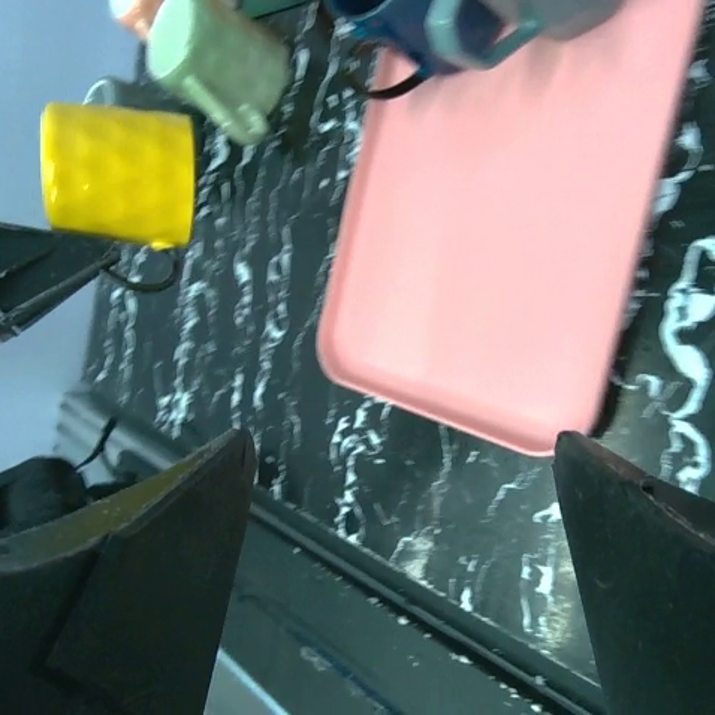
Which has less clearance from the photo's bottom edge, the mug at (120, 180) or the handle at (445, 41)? the mug
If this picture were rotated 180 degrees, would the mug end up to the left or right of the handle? right
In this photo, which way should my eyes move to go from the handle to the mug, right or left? left
